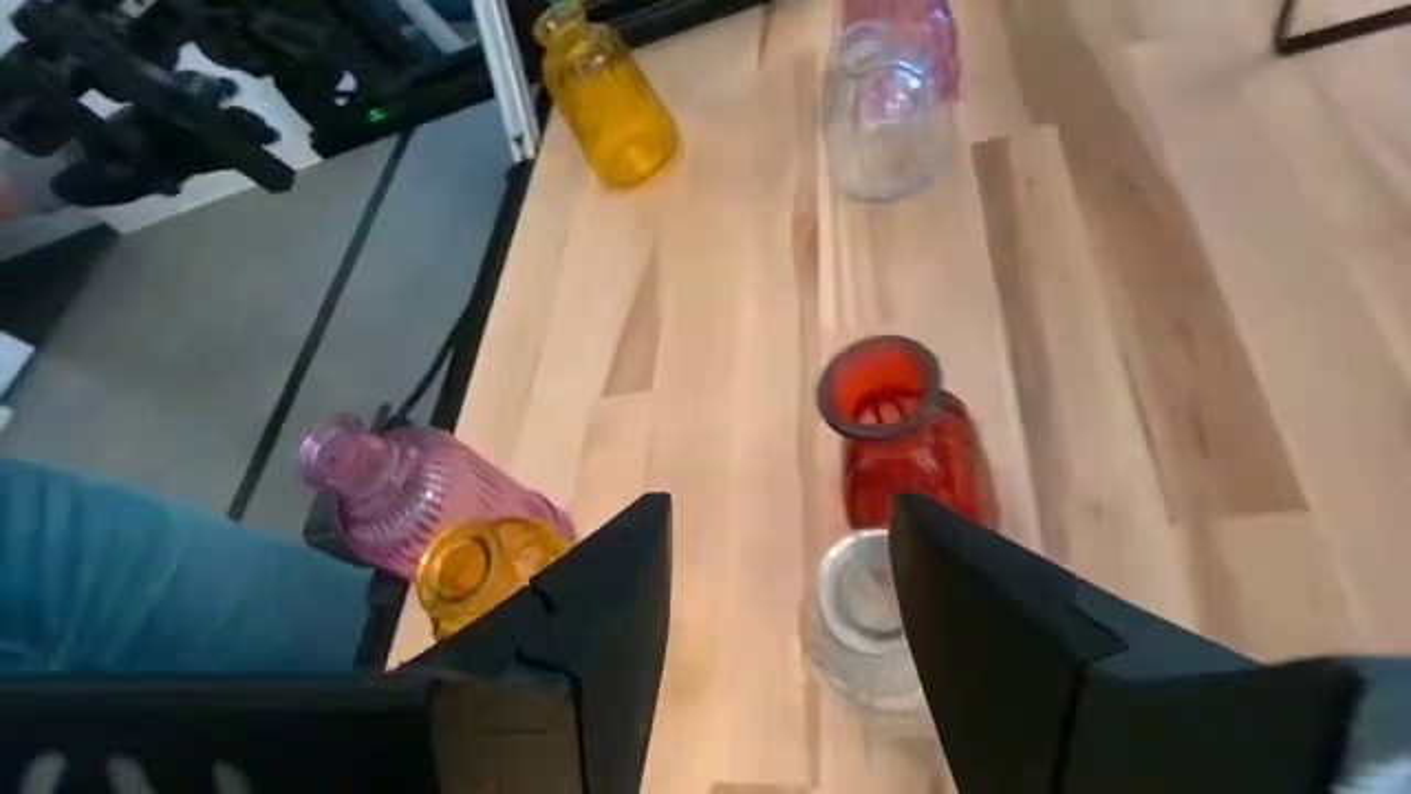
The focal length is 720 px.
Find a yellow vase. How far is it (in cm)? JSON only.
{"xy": [600, 89], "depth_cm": 45.0}
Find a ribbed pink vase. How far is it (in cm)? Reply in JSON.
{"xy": [413, 484], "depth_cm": 28.5}
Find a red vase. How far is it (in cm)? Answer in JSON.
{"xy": [913, 453], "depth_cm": 22.0}
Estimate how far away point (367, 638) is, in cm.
37.6
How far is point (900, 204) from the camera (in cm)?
39.7
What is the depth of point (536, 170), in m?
0.559
